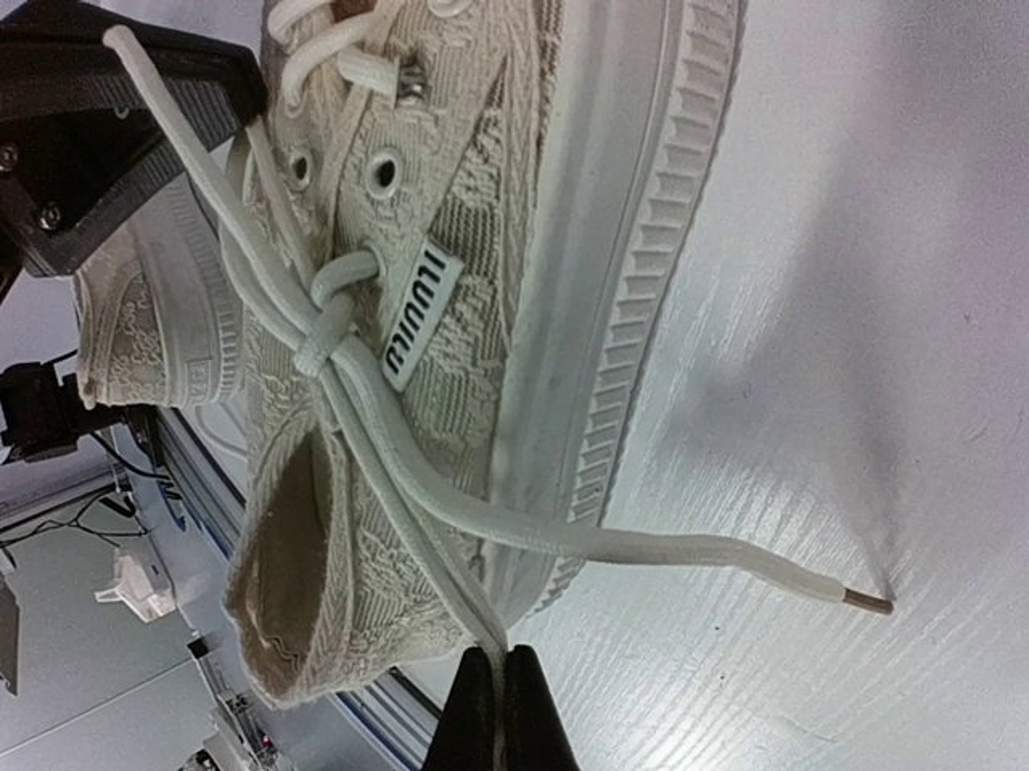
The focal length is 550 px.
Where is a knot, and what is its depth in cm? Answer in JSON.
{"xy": [359, 265], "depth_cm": 8.3}
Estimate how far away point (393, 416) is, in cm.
8.5
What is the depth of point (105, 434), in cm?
60.5
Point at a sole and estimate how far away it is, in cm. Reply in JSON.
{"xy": [634, 129], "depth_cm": 7.6}
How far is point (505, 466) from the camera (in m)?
0.096
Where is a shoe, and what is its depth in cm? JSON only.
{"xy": [452, 244], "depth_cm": 7.7}
